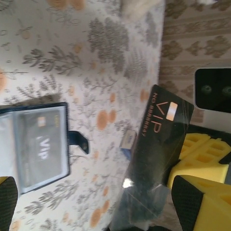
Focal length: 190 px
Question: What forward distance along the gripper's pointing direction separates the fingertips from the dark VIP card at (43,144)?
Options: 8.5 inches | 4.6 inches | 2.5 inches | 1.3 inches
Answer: 4.6 inches

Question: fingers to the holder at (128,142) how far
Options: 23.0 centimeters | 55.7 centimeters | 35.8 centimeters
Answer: 35.8 centimeters

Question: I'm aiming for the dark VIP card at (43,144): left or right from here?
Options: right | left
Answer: left

